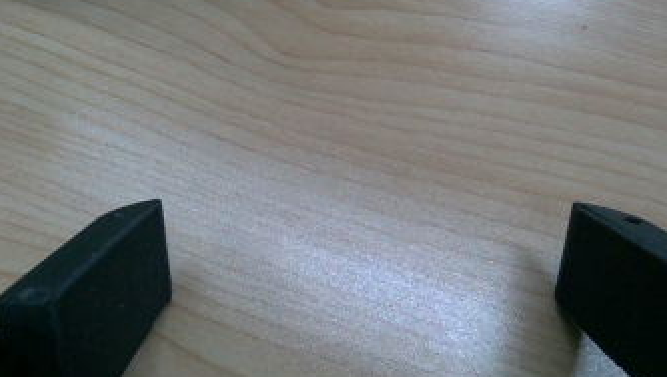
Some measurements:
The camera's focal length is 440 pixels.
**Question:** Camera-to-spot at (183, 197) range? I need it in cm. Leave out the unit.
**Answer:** 14.1

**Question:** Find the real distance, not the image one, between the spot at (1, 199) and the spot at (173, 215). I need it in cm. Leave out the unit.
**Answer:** 5.7

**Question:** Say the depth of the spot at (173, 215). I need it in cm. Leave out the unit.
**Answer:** 13.8

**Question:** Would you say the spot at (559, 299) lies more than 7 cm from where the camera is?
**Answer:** yes

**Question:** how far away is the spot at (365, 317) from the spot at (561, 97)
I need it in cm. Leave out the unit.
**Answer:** 11.3

